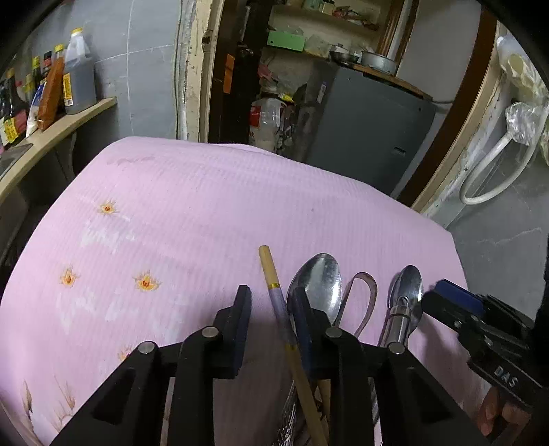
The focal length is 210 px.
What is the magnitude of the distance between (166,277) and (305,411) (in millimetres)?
114

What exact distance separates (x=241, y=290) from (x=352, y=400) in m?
0.081

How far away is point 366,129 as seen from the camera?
70.7cm

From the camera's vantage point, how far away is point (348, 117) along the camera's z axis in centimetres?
67.5

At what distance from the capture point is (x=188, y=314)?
11.1cm

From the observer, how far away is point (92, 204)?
5.16 inches

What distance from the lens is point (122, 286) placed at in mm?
108

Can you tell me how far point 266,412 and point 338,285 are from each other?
0.293 ft

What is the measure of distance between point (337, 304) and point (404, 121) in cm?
90.4

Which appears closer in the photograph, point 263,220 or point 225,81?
point 263,220

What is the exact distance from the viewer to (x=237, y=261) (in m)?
0.137

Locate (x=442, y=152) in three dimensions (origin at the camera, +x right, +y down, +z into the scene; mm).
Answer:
(513, -259, 435)

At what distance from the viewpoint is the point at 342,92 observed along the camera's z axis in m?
0.597

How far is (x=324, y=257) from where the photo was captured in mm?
141

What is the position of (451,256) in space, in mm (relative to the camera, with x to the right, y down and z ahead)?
(230, 22, 196)

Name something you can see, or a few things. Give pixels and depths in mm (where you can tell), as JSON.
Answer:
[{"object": "grey cabinet", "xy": [364, 130], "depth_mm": 711}, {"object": "pink cloth", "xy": [192, 206], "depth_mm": 154}, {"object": "brownish looped utensil", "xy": [364, 291], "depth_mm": 145}, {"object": "steel spoon", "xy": [323, 278], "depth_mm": 129}, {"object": "wooden chopstick", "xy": [274, 295], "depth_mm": 127}, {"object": "wooden shelf", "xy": [68, 120]}]

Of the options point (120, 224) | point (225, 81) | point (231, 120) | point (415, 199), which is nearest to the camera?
point (120, 224)

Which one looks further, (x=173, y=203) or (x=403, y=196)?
(x=403, y=196)
